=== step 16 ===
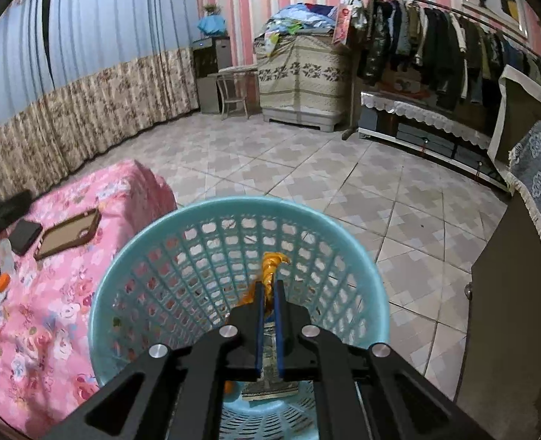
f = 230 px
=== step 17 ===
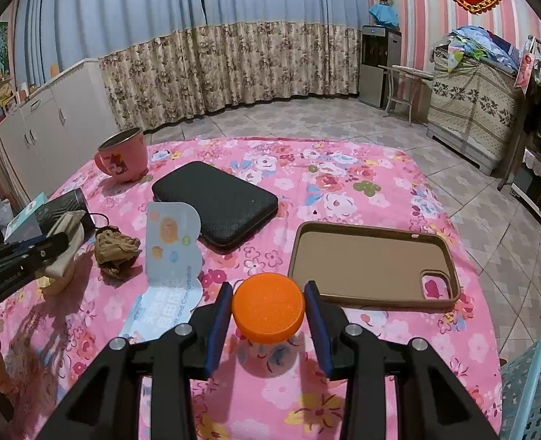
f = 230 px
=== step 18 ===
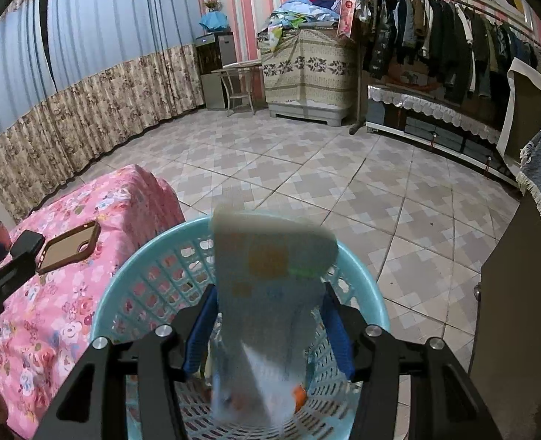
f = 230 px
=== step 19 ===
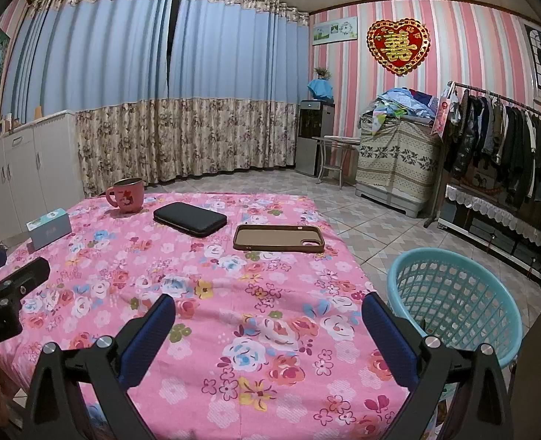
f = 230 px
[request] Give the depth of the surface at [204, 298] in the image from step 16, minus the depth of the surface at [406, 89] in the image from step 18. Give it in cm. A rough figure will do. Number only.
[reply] -108
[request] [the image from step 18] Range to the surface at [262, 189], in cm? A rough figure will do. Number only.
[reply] 114
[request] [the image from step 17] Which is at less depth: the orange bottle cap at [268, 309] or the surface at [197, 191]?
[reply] orange bottle cap at [268, 309]
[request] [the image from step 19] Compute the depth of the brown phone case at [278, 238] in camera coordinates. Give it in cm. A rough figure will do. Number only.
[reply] 39
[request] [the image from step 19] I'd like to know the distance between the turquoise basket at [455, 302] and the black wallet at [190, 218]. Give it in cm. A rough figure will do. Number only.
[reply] 53
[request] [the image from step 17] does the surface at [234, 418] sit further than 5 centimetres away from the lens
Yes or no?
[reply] Yes.
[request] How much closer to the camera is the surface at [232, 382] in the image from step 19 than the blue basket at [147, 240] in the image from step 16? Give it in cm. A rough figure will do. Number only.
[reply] 6
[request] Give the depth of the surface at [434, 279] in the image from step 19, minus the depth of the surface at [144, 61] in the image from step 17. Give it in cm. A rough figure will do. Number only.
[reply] -113
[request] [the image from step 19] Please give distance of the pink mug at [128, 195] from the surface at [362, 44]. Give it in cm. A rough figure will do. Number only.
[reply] 306
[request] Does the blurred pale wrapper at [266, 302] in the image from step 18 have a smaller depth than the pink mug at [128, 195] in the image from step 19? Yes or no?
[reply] Yes.
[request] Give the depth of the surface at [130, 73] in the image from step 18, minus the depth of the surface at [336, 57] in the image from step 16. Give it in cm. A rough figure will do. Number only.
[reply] 38
